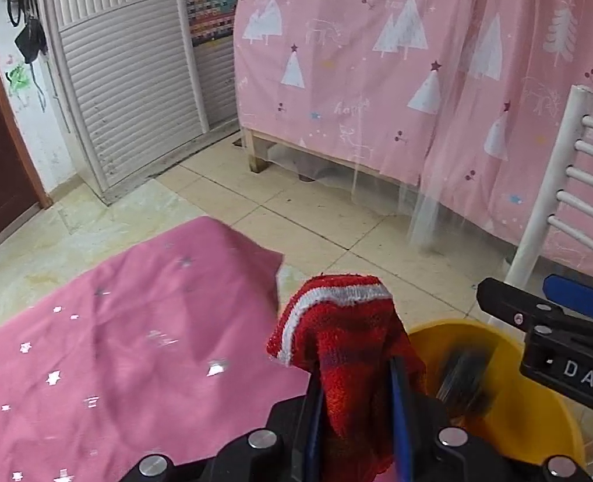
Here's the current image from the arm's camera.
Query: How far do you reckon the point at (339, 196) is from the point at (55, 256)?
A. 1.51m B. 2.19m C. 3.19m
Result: A.
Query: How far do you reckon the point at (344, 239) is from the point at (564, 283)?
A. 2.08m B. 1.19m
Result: B.
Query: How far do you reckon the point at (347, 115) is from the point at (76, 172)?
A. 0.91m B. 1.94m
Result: B.
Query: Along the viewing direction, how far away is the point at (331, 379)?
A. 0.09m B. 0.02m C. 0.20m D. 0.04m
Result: A.
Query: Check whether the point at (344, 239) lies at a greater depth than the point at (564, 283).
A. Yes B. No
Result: A.
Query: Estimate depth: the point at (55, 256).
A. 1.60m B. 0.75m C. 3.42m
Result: A.
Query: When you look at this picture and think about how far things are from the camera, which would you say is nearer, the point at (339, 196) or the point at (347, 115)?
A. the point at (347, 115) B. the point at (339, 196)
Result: A.
